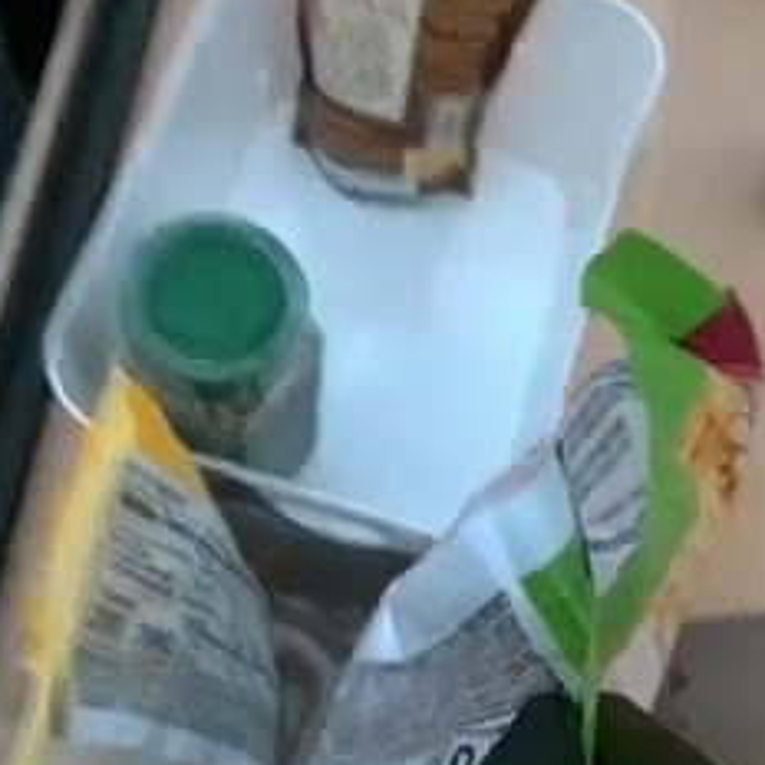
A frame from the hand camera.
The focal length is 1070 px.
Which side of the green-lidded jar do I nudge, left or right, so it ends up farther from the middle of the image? right
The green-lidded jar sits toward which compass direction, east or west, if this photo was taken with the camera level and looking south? east
